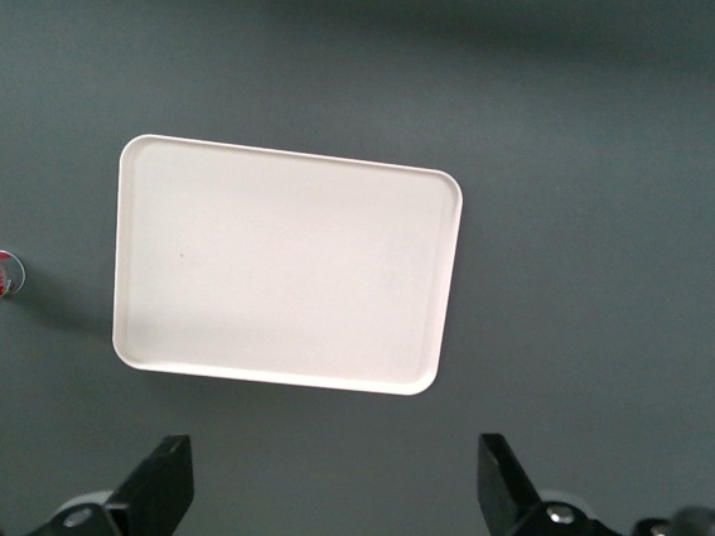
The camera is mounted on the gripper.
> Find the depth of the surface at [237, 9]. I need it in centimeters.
51.3 cm.
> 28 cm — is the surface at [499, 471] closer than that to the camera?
Yes.
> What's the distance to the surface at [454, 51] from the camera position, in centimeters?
53.2 cm.
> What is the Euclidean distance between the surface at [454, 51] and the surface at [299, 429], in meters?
0.469 m.
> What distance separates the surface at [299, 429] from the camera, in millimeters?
582 mm.
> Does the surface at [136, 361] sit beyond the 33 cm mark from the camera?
Yes.
